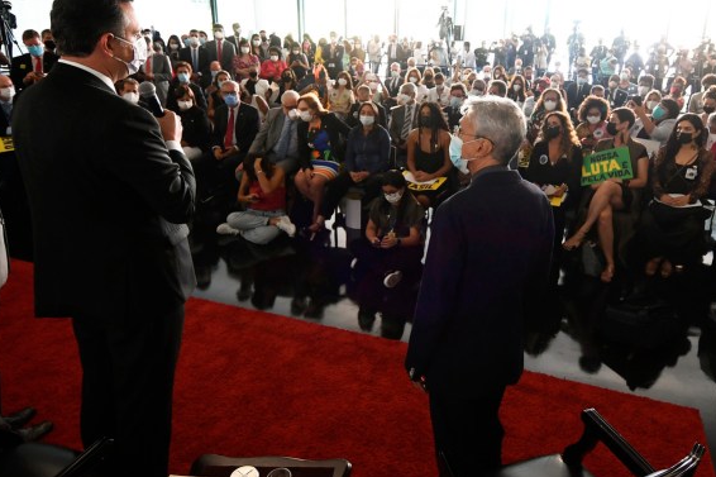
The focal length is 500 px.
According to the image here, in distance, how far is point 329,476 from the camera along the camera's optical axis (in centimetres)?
176

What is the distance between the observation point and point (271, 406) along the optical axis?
2824 mm

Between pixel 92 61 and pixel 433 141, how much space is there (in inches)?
132

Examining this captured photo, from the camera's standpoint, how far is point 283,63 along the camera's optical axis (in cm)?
1130

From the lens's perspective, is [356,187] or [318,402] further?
[356,187]

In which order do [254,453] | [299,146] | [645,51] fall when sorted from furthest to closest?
1. [645,51]
2. [299,146]
3. [254,453]

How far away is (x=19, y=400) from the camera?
3020mm

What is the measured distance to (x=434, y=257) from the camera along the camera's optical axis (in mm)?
1609

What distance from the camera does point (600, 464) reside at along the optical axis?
2330 mm

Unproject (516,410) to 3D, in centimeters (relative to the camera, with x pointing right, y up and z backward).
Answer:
(86, -90, -266)

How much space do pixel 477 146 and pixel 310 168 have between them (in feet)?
11.9

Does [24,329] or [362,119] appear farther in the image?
[362,119]

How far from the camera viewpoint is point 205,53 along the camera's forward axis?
11316mm

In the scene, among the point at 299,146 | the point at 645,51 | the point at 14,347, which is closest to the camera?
the point at 14,347

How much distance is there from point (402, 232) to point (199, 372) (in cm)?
213

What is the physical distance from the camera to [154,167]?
62.7 inches

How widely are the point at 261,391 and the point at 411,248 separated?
2.14 meters

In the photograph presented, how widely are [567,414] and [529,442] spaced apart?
31cm

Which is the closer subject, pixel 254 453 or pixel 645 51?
pixel 254 453

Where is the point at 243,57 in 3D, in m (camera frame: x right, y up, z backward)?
(-2.29, 3.80, -10.45)

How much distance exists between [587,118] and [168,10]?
58.9ft

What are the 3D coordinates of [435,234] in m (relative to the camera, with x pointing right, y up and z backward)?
(0.26, 0.02, -1.59)

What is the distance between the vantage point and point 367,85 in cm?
636
